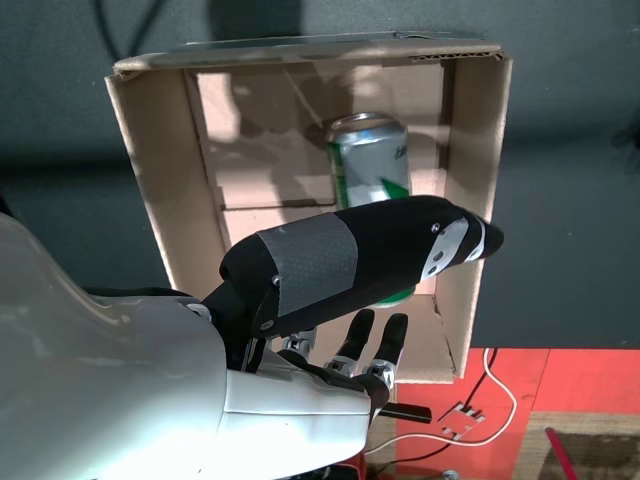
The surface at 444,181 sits 30 cm from the camera.
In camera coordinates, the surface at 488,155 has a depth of 21 cm.
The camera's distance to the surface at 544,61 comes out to 26 cm.
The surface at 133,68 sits 19 cm from the camera.
